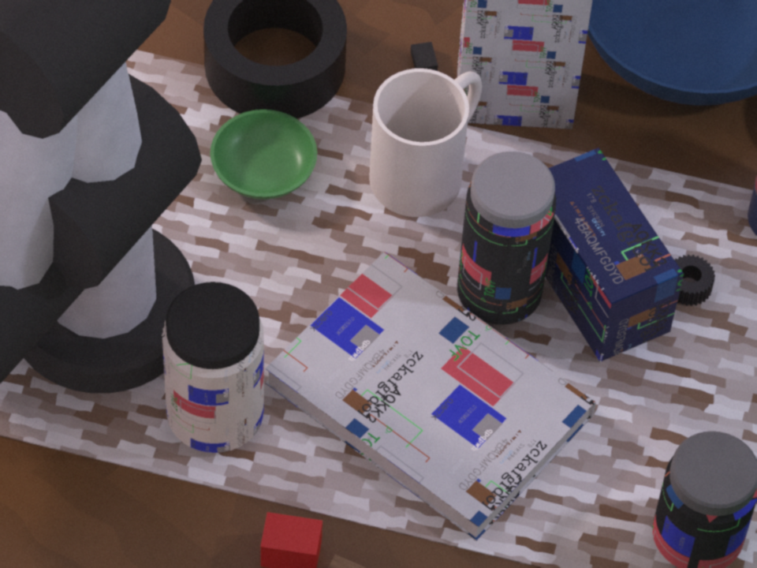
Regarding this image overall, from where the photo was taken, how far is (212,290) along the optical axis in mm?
2006

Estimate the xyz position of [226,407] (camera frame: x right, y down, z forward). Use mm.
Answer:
(-109, 89, 2027)

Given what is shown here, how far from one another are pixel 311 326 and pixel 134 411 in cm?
14.7

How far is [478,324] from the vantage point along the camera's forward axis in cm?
212.9

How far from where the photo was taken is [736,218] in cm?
221.8

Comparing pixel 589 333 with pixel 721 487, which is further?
pixel 589 333

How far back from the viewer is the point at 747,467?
6.490 feet

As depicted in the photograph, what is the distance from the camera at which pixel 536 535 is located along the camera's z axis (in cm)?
205.7

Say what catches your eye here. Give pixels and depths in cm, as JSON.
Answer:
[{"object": "book", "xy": [430, 394], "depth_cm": 209.4}, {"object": "jar", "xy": [214, 367], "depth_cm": 198.3}]

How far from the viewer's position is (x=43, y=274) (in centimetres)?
198.2

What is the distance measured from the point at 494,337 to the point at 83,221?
35.9cm

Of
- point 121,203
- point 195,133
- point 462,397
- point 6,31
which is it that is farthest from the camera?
point 195,133

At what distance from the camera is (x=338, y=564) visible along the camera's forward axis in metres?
2.021

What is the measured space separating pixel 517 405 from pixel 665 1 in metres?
0.424

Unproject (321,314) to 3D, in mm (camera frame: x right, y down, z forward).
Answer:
(-43, 23, 2129)

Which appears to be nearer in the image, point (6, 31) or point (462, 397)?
point (6, 31)

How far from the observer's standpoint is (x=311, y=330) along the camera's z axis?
2121 millimetres

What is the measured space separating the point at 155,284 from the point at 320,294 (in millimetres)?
130
